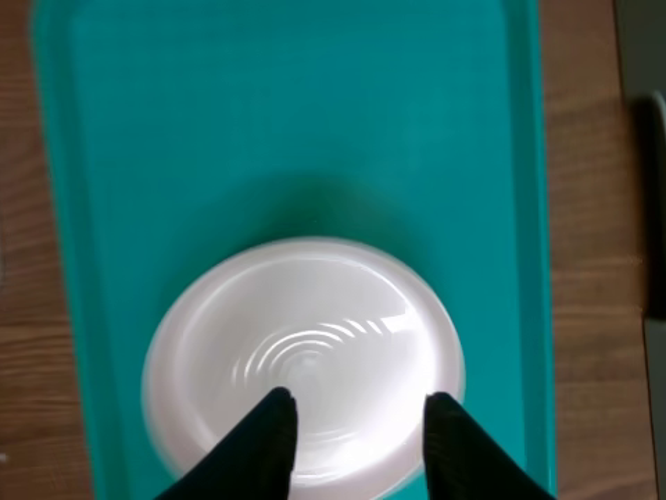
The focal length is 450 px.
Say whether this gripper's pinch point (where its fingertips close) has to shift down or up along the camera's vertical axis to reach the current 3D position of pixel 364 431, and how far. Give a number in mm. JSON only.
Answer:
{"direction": "down", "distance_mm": 87}

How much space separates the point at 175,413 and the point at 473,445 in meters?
0.263

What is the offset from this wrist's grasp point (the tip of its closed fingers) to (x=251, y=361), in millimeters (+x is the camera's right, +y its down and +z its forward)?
(-57, 37, 196)

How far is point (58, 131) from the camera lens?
27.6 centimetres

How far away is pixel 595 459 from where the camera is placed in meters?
0.314

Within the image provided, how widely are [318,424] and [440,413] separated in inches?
9.21

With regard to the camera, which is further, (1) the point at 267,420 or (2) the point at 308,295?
(2) the point at 308,295

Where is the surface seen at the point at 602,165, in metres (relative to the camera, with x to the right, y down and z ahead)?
(0.186, -0.058, 0.298)

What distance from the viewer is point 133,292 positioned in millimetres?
298

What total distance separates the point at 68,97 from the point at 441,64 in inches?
9.14

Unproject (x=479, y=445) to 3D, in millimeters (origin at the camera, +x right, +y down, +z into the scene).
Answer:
(22, 30, 67)

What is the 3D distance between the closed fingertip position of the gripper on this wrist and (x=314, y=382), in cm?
20.9

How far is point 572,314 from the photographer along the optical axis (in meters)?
0.306

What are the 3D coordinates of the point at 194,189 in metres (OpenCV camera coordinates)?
(-0.088, -0.039, 0.294)

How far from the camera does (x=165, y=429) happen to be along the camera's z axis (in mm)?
289

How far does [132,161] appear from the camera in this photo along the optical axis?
0.292 m

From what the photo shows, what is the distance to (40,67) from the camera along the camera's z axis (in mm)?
271

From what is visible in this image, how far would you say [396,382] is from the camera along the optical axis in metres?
0.301

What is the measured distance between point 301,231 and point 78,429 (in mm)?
198

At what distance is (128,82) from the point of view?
288 millimetres

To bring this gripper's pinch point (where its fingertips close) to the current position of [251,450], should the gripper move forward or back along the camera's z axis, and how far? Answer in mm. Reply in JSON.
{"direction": "back", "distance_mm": 28}

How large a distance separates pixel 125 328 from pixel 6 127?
144 millimetres

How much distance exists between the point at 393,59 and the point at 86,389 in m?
0.286
